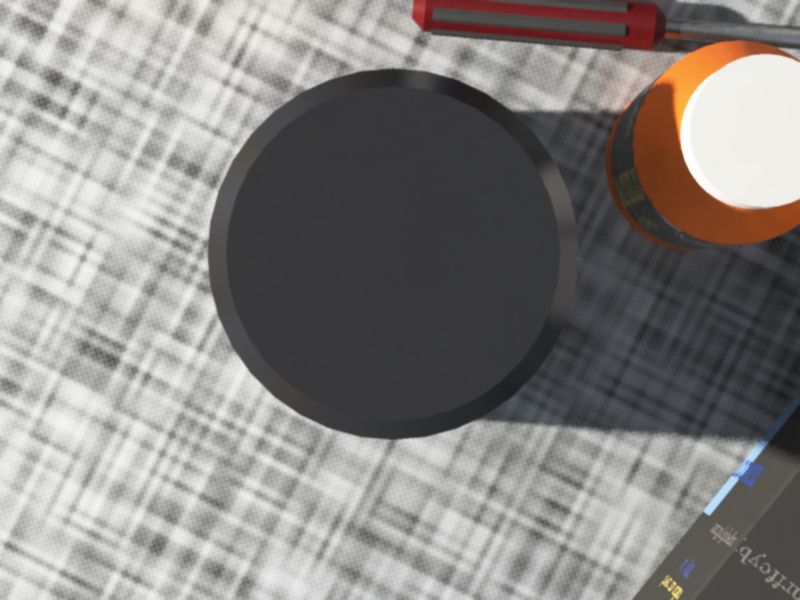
[request] What's the depth to the bottle at 711,149?
[reply] About 45.0 centimeters
[request] From the viewpoint of this shot, is the can at 393,254 under 70 centimeters away? Write 1 for yes and 0 for no.
[reply] 1
[request] Tell me how far it is between point 118,578 and the bottle at 711,149.
[reply] About 19.8 centimeters
[request] Taking depth into account, what's the distance between the screwdriver at 583,24 and the can at 393,254?
[reply] About 12.1 centimeters
[request] How far from the camera would you say point 178,464 is?
[reply] About 56.2 centimeters
[request] Does the camera see point 118,578 from a shorter distance than point 398,223? Write 1 for yes and 0 for no.
[reply] 0
[request] Depth of the screwdriver at 583,24 from the viewer?
[reply] About 54.9 centimeters
[request] between point 405,384 and point 577,30 which is further from camera
[reply] Point 577,30
